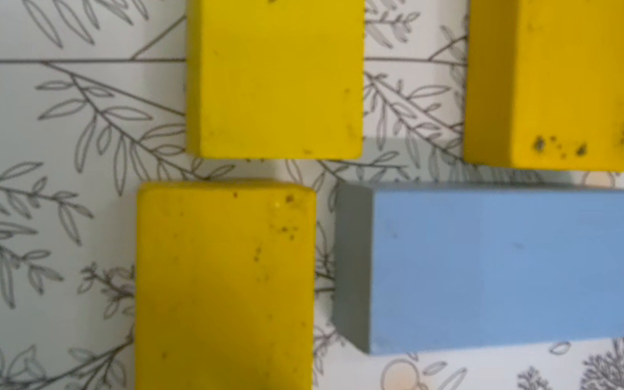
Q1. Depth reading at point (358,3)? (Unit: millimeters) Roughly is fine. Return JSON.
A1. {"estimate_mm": 92}

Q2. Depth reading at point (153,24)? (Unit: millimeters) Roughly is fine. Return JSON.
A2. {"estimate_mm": 92}

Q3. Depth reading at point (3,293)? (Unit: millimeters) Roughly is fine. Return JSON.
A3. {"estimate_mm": 85}

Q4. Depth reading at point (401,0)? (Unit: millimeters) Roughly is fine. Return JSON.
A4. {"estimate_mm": 112}

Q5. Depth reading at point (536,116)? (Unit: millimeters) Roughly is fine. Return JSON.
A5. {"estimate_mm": 110}

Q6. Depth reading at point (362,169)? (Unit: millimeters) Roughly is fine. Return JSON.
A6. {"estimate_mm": 112}

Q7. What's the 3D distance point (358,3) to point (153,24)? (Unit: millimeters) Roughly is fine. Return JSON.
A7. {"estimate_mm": 37}

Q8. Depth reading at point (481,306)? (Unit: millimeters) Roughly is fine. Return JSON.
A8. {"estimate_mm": 109}

